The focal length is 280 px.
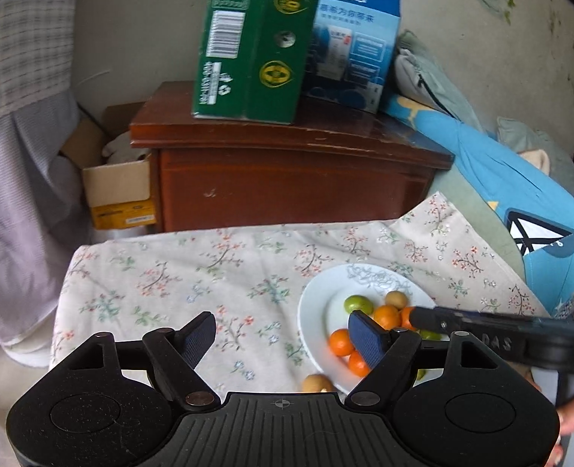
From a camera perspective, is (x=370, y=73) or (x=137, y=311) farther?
(x=370, y=73)

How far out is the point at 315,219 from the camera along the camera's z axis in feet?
1.417

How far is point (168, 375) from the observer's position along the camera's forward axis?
66 mm

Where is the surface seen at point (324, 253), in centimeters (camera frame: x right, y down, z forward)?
(5.1, 2.7, 38.8)

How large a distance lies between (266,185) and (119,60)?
20.71 inches

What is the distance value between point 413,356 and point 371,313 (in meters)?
0.244

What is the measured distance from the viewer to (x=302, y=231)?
417 millimetres

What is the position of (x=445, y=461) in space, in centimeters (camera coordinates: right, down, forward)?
(3.1, 4.3, 3.4)

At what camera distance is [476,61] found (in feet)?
2.320

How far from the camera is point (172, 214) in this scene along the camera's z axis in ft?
1.136

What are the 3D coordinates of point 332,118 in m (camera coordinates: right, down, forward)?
(0.069, -0.173, 0.397)

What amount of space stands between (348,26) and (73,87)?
2.089ft

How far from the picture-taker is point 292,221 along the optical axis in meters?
0.421

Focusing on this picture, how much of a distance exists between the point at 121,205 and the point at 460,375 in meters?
0.520

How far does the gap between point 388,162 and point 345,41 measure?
0.284 meters

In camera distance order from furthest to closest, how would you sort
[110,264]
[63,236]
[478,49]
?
[478,49]
[63,236]
[110,264]

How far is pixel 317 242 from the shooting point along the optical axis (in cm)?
40.5

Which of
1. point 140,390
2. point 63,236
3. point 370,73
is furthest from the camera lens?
point 370,73

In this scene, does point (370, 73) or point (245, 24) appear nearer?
point (245, 24)

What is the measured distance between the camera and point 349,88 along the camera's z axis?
514mm

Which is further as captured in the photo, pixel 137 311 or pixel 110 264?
pixel 110 264

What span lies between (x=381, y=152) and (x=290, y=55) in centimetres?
18.3

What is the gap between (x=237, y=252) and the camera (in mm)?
367
